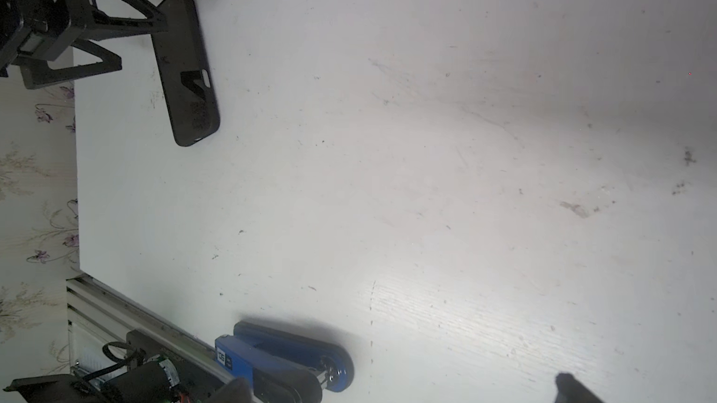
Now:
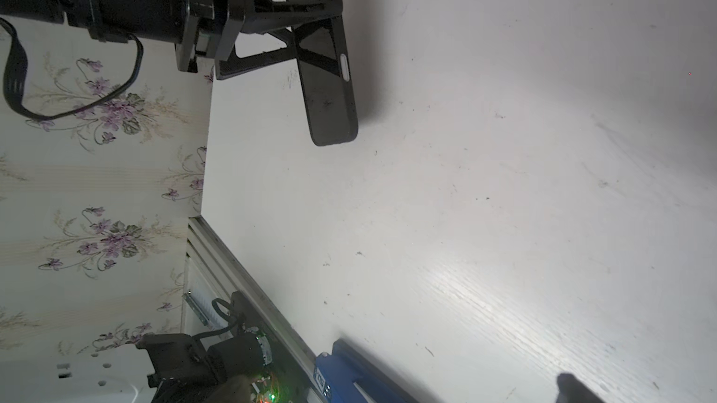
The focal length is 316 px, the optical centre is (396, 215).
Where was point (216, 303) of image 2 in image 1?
[108, 347]
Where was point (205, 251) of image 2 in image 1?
[91, 307]
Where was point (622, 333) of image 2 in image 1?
[421, 200]
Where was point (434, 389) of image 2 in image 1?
[322, 320]
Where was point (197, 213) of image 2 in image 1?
[76, 273]
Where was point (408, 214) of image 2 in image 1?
[272, 179]
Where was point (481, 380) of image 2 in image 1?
[352, 290]
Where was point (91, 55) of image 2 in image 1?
out of view
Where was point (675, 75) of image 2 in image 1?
[402, 19]
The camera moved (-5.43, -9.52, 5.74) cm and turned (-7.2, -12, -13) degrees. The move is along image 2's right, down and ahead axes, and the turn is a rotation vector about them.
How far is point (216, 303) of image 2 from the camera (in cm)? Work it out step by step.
Same point in image 1: (108, 347)
Lens distortion: small, but non-square pixels can throw off triangulation
Estimated depth ~ 48.3 cm
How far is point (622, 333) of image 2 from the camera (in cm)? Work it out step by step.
Same point in image 1: (421, 200)
Lens distortion: small, but non-square pixels can throw off triangulation
Estimated depth ~ 18.4 cm
